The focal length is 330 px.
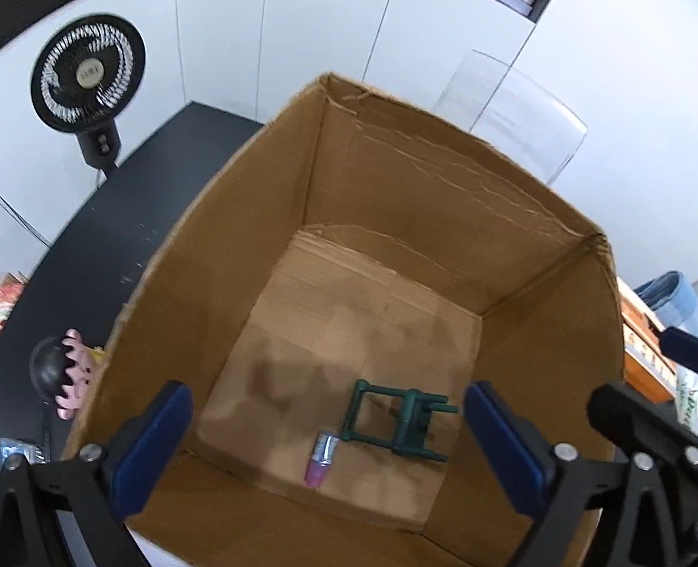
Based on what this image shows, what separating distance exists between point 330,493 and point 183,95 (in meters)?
1.714

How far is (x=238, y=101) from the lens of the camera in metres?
1.231

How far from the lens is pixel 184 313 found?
0.547 feet

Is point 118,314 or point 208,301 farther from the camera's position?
point 118,314

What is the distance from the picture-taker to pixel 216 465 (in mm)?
258

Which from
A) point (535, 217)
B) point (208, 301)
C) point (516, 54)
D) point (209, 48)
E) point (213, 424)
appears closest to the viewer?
point (208, 301)

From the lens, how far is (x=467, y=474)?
27.0 cm

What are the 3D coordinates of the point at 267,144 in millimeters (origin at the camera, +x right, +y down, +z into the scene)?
(-48, -84, 179)

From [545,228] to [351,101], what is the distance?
198 millimetres

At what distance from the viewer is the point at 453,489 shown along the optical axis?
0.897 ft

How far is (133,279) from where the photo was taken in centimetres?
32.6

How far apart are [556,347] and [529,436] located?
0.207 metres

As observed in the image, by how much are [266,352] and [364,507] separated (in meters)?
0.193

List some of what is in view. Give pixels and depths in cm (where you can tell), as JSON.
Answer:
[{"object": "pink-and-silver lipstick tube", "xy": [322, 460], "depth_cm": 27.4}, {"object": "open cardboard box", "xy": [554, 341], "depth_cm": 24.6}, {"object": "fan", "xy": [89, 80], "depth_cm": 33.4}, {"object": "small blue packet", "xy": [13, 449]}, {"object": "small green toy chair", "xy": [398, 423]}]

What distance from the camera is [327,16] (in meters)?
0.809

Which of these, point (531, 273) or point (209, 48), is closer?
point (531, 273)

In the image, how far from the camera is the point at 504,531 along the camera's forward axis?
0.576ft

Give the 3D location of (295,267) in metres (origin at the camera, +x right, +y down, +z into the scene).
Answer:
(-0.060, -0.019, 0.365)
